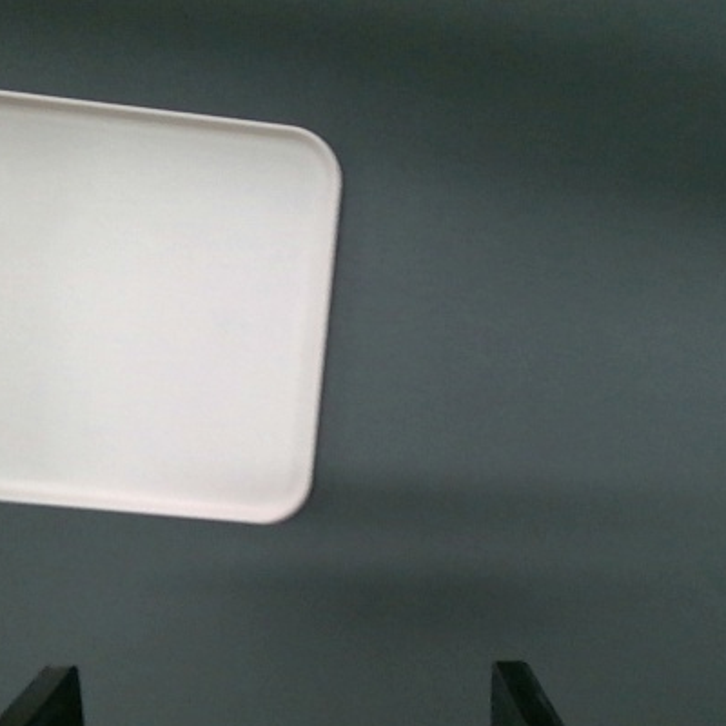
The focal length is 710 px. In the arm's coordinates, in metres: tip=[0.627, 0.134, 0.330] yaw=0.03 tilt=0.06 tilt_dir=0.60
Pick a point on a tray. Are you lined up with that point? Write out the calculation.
Tray: at (111, 305)
Going straight down, the gripper lands at: (289, 452)
Offset right in the picture ≈ -0.119 m
Offset up in the picture ≈ 0.103 m
Picture right, in the arm's axes = (cos(yaw), sin(yaw)) = (cos(0.03), sin(0.03)) = (1.000, 0.030)
Picture up, in the arm's axes = (-sin(yaw), cos(yaw)) = (-0.030, 1.000)
Move = offset right × picture right + offset up × picture up = -0.119 × (1.000, 0.030) + 0.103 × (-0.030, 1.000) = (-0.122, 0.099) m
Target = tip + move = (0.627, 0.134) + (-0.122, 0.099) = (0.505, 0.233) m
Distance to move = √((-0.122)² + 0.099²) = 0.157 m
Lined up (within 0.02 m)? 0.157 ≥ 0.02, so no
